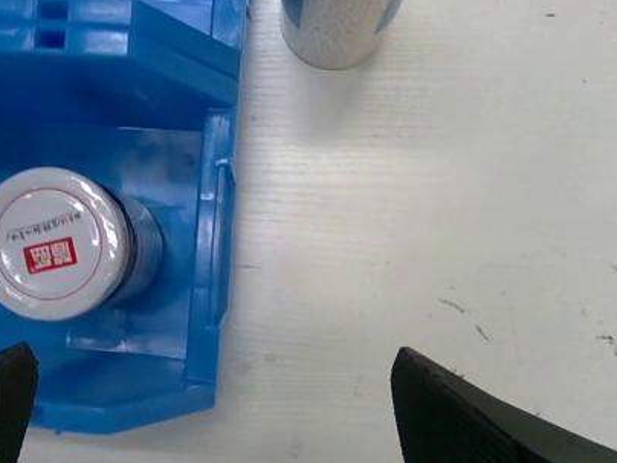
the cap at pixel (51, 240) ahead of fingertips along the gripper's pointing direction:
8 cm.
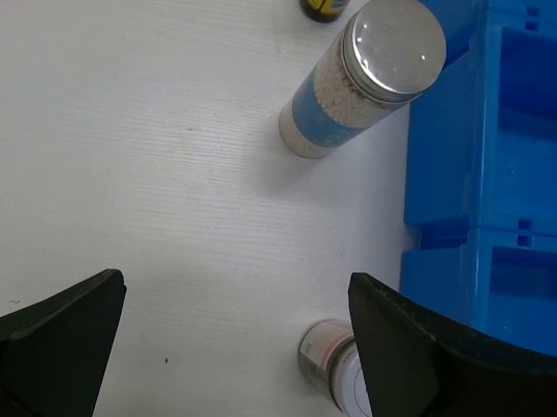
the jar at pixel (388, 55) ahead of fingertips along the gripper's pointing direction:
13 cm.
